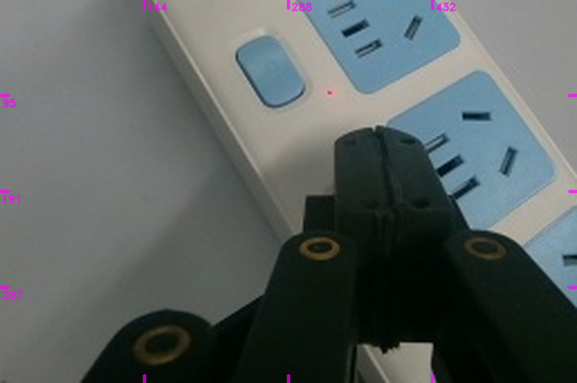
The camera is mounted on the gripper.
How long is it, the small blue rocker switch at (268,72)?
1.8 centimetres
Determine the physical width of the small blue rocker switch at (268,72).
1.2 centimetres
